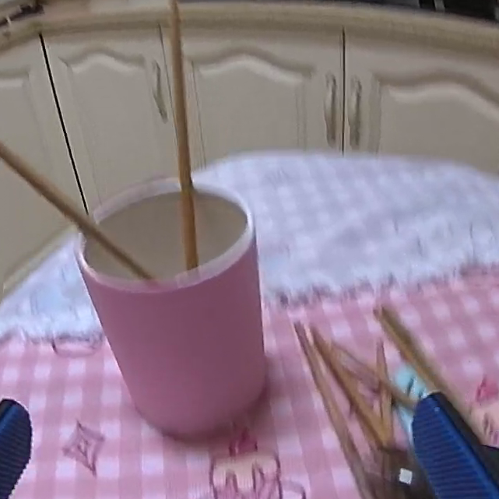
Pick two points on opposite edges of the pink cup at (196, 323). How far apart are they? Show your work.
True size ~ 12.9 cm
Edges: (144, 186), (233, 419)
Apparent size = sqrt((233 - 144)**2 + (419 - 186)**2) = 249 px
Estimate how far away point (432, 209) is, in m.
0.38
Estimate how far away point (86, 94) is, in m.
1.16
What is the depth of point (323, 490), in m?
0.22
